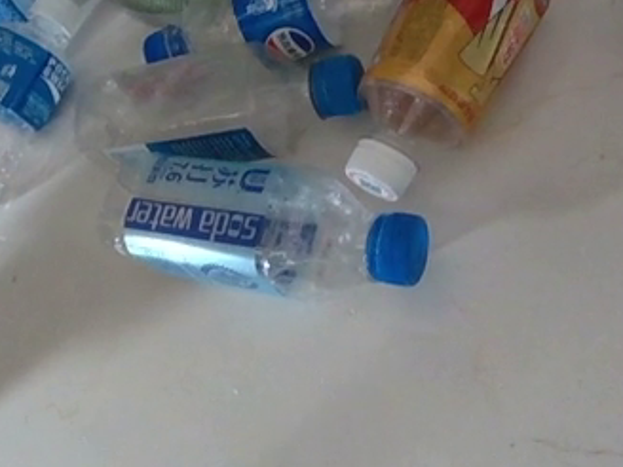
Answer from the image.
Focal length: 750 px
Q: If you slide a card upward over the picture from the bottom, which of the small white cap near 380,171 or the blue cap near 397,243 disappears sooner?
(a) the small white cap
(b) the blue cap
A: b
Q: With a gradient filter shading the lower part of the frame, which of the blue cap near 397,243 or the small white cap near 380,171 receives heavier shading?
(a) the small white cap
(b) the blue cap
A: b
